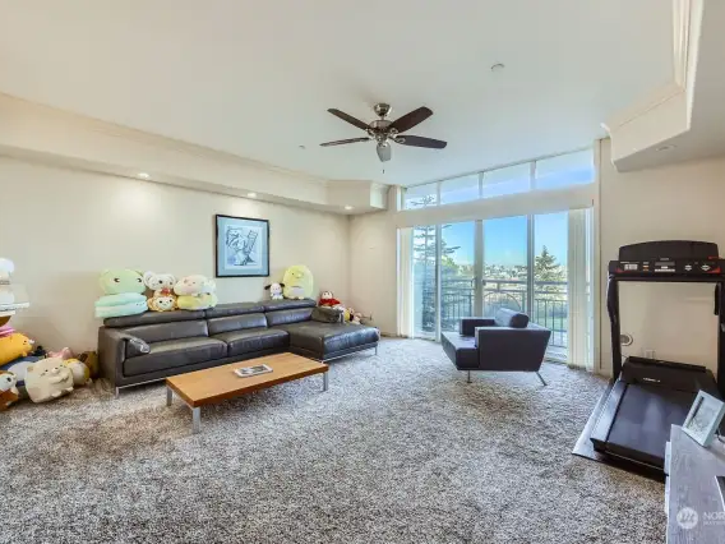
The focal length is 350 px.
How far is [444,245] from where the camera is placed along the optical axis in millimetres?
5927

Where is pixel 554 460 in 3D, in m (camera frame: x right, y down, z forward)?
(1.28, 1.25, 2.29)

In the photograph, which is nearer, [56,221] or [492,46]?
[492,46]

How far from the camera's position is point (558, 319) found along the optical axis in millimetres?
4813

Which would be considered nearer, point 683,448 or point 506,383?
point 683,448

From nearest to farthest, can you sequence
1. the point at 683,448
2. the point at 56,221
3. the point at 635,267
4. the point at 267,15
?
the point at 683,448 < the point at 267,15 < the point at 635,267 < the point at 56,221

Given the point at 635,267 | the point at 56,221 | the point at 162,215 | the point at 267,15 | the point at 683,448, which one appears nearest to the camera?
the point at 683,448

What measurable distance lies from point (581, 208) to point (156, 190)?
5460 mm

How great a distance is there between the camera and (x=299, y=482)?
2.11 m

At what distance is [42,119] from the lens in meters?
3.52

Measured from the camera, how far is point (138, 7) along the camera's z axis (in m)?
2.10

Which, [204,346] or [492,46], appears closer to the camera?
[492,46]

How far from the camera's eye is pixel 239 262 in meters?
5.53

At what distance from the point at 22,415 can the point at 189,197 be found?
9.96 feet

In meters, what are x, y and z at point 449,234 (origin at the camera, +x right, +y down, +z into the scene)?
(1.48, -0.63, 5.85)

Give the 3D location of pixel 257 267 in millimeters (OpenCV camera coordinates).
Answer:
(-1683, -73, 5725)

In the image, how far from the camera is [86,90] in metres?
3.08

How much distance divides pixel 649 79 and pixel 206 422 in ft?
14.6

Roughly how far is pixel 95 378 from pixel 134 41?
350 cm

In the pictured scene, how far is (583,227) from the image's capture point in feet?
14.0

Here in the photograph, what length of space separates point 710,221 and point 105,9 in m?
5.28

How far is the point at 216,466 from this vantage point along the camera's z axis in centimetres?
228

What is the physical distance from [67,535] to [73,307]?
3.21 meters
